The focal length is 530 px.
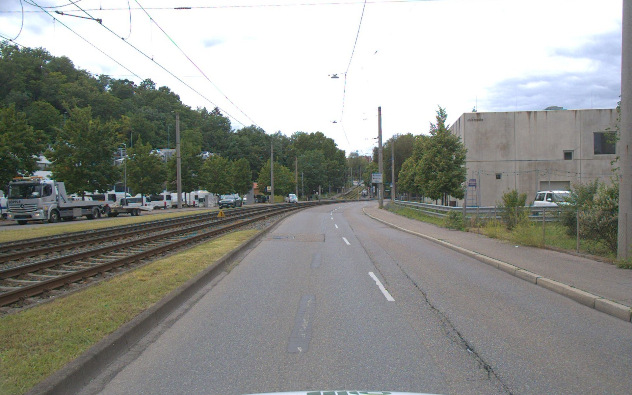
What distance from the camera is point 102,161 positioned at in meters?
46.6

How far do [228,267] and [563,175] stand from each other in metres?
36.6

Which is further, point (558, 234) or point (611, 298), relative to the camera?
point (558, 234)

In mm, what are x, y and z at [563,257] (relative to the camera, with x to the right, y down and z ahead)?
(5778, 1430, 12671)

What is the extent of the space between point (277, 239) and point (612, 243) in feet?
33.8

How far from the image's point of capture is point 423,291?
8.75m

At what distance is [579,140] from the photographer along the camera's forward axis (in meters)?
41.0

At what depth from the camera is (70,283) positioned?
9083 mm

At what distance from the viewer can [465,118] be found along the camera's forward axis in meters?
42.1

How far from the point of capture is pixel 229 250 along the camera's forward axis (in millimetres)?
13080

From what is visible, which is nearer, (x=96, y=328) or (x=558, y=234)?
(x=96, y=328)

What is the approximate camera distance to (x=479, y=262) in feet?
42.4

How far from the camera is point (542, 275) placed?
10081mm

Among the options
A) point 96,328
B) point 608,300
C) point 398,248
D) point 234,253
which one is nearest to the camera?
point 96,328

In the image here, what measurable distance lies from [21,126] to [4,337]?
36230 millimetres

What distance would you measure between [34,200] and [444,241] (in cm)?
2507

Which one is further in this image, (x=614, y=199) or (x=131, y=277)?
(x=614, y=199)

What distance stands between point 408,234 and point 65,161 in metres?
34.6

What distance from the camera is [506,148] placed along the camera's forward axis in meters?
41.7

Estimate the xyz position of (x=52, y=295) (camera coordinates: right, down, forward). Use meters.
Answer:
(-4.15, 1.48, 8.19)

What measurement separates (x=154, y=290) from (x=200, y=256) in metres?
4.10

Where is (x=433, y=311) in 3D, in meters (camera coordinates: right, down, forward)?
(1.55, 1.54, 7.34)

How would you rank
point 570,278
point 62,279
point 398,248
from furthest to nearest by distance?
point 398,248
point 62,279
point 570,278
